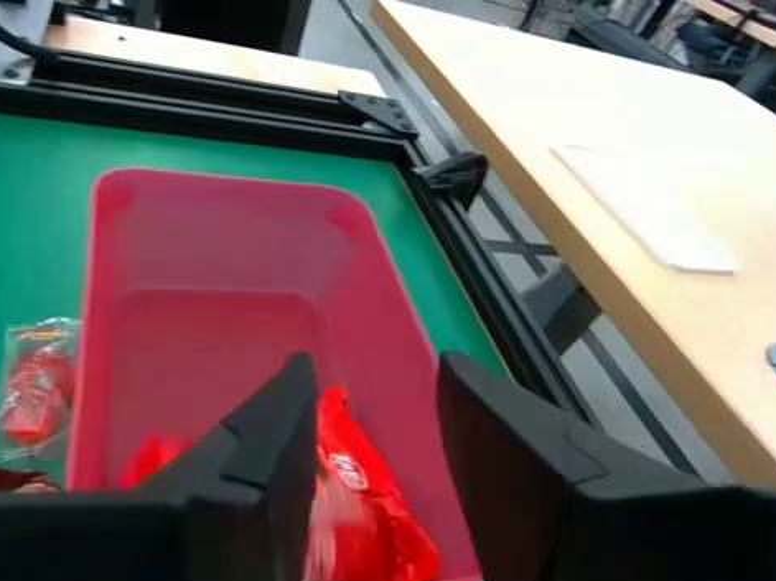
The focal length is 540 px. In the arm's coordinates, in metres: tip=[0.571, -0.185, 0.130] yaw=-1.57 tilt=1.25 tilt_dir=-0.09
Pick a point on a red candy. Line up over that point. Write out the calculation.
Red candy: pixel (350, 479)
Spot straight below the gripper: below the image
Error right in the image ≈ 0.029 m
Error up in the image ≈ 0.041 m
Image right, in the arm's axes = (cos(yaw), sin(yaw)) = (cos(-1.57), sin(-1.57)) = (0.001, -1.000)
Image up, in the arm's axes = (-sin(yaw), cos(yaw)) = (1.000, 0.001)
Move = error right × image right + error up × image up = 0.029 × (0.001, -1.000) + 0.041 × (1.000, 0.001) = (0.041, -0.029) m
Goal = tip + move = (0.571, -0.185) + (0.041, -0.029) = (0.612, -0.214) m
Distance to move = √(0.041² + (-0.029)²) = 0.050 m
Lined up before the move (within 0.02 m)? 0.050 ≥ 0.02, so no
